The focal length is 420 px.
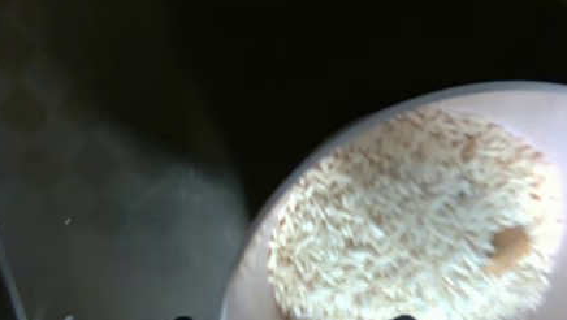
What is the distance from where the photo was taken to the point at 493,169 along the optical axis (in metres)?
0.125

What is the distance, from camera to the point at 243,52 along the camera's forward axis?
0.123 m

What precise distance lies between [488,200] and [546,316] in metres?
0.046

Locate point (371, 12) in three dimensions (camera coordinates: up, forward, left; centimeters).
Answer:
(4.1, 12.0, -2.4)

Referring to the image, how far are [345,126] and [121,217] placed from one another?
0.253 feet

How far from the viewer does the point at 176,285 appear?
144 millimetres

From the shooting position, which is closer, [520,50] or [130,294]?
[520,50]

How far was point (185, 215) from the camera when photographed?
0.448 ft

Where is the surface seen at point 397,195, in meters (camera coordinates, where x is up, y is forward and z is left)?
(-0.011, 0.128, -0.035)

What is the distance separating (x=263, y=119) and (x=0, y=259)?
0.100 meters

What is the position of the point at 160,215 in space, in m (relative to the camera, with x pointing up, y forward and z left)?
(-0.018, 0.136, 0.040)

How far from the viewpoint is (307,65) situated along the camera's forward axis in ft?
0.407

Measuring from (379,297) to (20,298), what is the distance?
0.406 feet

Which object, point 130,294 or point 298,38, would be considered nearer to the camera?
point 298,38

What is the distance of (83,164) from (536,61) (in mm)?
140

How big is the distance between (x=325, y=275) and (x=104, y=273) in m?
0.075

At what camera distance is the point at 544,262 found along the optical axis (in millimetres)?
133

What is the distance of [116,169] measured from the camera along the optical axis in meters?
0.132

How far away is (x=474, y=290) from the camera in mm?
136

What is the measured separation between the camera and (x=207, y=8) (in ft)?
0.391
